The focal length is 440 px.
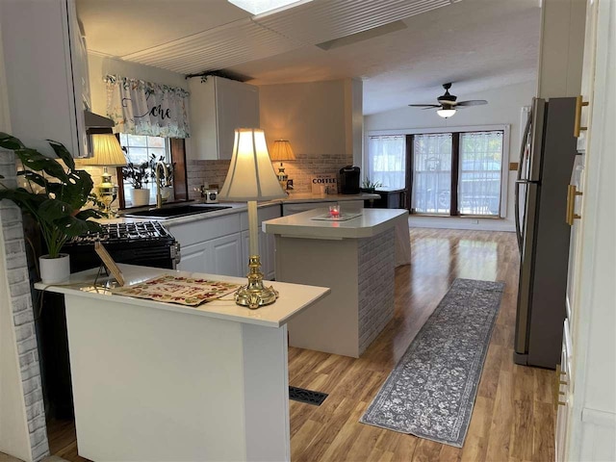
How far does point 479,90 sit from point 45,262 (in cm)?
797

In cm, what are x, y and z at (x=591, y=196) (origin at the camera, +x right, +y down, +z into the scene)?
(62, -8, 97)

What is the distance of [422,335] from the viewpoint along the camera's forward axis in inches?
129

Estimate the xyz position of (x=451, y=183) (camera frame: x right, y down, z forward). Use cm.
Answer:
(277, -92, 850)

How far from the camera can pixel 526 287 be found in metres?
2.75

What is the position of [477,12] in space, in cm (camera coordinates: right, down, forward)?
(146, -187, 379)

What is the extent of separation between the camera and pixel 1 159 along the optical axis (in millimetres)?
1724

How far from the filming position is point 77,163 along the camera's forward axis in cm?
316

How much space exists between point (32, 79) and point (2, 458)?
163 cm

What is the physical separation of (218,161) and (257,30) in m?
1.85

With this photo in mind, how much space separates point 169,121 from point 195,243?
52.4 inches

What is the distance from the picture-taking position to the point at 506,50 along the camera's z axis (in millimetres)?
5230

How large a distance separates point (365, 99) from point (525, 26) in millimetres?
3200

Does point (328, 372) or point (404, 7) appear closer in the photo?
point (328, 372)

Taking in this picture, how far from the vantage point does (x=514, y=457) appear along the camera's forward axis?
192 centimetres

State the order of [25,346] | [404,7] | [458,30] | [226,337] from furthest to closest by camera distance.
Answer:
[458,30] > [404,7] > [25,346] > [226,337]

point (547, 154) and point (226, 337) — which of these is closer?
point (226, 337)

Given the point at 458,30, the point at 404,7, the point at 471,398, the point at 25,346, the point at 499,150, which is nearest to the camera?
the point at 25,346

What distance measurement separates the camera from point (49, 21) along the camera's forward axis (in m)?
1.82

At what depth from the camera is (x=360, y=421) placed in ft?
7.23

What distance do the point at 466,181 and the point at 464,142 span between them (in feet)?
2.37

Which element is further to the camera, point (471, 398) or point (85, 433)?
point (471, 398)

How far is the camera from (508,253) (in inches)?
245
